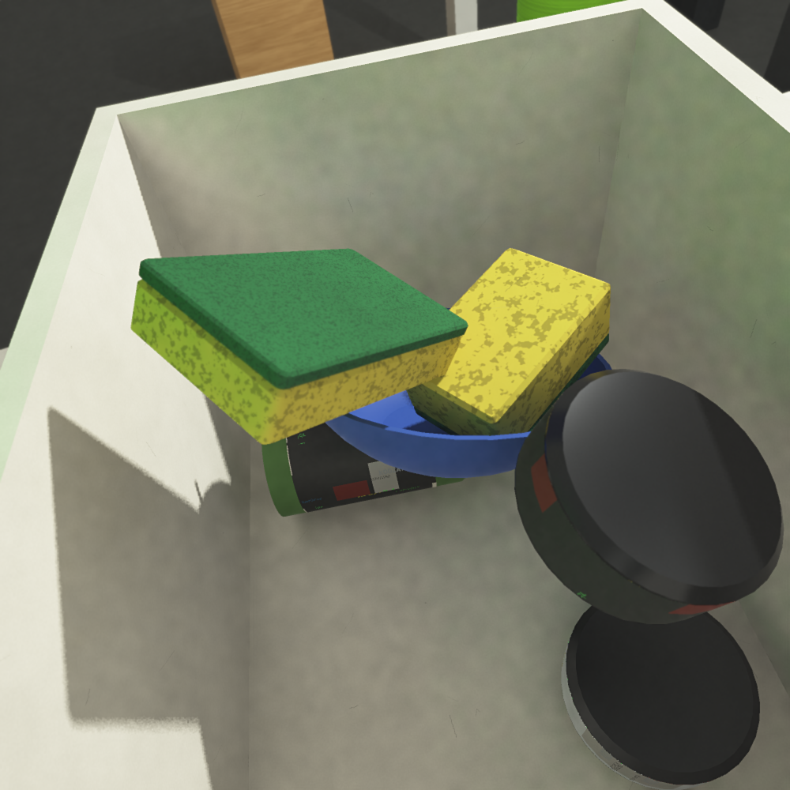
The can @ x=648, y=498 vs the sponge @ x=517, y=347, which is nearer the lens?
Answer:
The can.
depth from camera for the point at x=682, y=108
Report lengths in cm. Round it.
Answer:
28cm.
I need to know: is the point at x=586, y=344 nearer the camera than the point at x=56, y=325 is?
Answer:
No.
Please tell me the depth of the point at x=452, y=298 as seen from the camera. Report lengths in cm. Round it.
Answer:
43cm.
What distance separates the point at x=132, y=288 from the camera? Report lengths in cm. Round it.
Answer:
28cm.
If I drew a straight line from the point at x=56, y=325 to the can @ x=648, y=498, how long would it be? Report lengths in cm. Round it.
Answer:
21cm.
